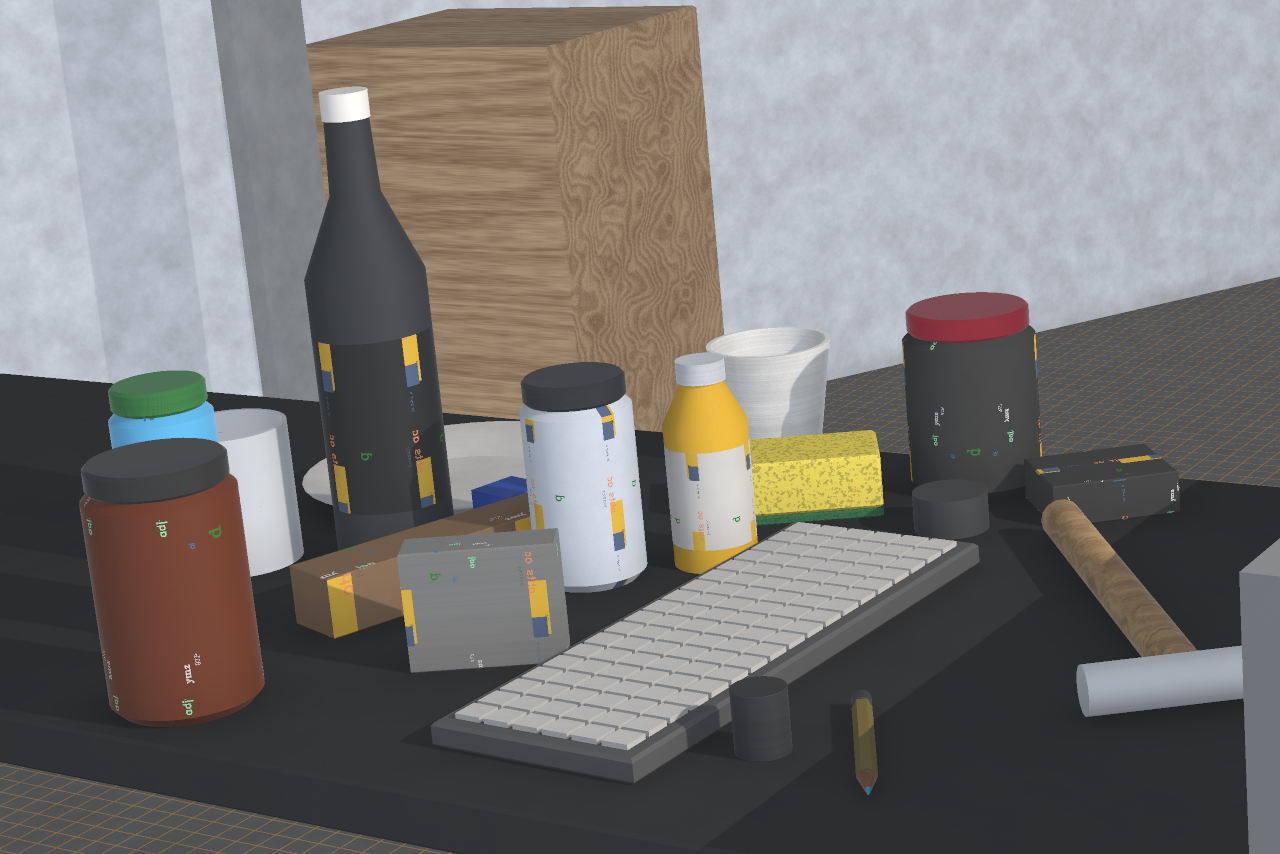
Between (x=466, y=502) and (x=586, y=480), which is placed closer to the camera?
(x=586, y=480)

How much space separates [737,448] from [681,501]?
47 millimetres

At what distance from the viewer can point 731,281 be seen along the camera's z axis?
16.790 feet

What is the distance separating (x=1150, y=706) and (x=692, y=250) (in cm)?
300.2

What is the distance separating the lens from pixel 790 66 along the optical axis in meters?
5.087

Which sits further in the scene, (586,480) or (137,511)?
(586,480)

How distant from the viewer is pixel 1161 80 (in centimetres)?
549.7

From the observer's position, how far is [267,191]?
393.7 cm

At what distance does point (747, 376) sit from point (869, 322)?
3.467 meters

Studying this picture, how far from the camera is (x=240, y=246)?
15.254 feet

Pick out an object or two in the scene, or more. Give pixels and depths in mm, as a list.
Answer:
- jar (971, 390): 1736 mm
- cup (777, 378): 1835 mm

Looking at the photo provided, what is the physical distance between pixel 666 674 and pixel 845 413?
3585mm

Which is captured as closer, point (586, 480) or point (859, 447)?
point (586, 480)

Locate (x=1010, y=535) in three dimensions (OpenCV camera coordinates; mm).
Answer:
(228, 67, 1686)

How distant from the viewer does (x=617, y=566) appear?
1649mm

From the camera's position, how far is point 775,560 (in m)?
1.628

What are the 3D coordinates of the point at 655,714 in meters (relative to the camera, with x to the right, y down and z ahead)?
(0.008, 0.148, 1.406)

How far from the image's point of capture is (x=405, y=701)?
59.25 inches
